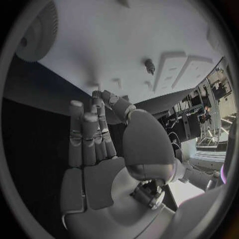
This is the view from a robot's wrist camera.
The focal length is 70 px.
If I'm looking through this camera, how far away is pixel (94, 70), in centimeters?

Maybe 9.2 cm.

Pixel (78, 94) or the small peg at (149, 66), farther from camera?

Pixel (78, 94) is deeper.

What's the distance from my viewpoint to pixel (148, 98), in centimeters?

The depth is 22.8 cm.

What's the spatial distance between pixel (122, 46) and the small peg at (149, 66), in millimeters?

Around 47 mm, point to point.

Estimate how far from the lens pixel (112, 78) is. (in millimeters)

About 115 mm.

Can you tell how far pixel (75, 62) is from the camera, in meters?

Somewhere near 0.069 m.

